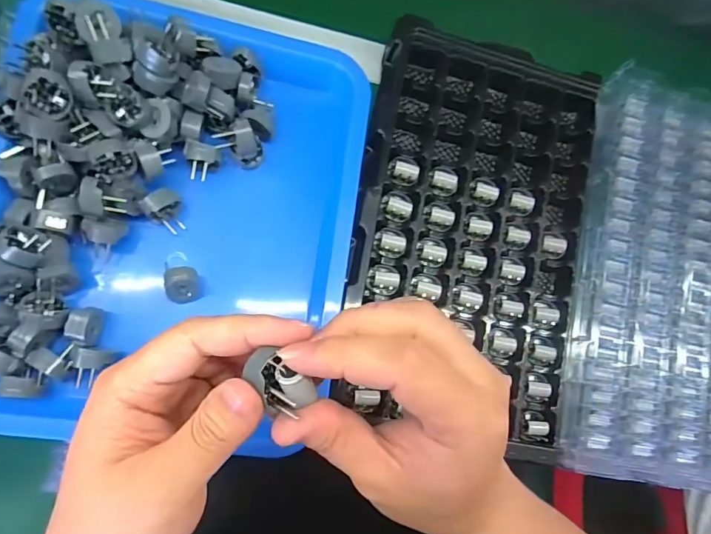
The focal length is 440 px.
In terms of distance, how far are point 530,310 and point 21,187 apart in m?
0.399

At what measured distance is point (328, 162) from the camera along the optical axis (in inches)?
15.21

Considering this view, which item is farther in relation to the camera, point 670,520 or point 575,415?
point 670,520

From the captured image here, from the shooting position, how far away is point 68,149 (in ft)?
1.094

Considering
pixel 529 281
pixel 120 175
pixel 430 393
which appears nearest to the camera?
pixel 430 393

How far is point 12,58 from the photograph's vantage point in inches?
13.16

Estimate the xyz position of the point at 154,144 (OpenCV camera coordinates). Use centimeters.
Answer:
(-14.9, -9.0, 35.1)

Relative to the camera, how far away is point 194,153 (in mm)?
363

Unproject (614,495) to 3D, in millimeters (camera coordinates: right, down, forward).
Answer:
(555, 489, 868)

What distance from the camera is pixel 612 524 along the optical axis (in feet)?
2.870

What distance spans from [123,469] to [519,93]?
421 millimetres

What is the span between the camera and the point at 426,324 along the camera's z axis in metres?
0.178

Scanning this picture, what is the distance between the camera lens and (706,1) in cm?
125.5

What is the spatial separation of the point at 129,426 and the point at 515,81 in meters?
0.411

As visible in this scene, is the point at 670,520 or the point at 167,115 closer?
the point at 167,115

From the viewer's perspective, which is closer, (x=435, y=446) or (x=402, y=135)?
(x=435, y=446)

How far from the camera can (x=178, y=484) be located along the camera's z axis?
167mm

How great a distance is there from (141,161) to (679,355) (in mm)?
469

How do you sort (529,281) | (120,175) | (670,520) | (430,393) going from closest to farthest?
(430,393) < (120,175) < (529,281) < (670,520)

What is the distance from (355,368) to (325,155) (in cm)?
26.1

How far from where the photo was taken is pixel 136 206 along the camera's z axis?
1.149 feet

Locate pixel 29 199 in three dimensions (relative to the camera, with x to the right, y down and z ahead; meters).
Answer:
(-0.229, -0.046, 0.333)

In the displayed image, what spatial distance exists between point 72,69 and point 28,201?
0.317 ft
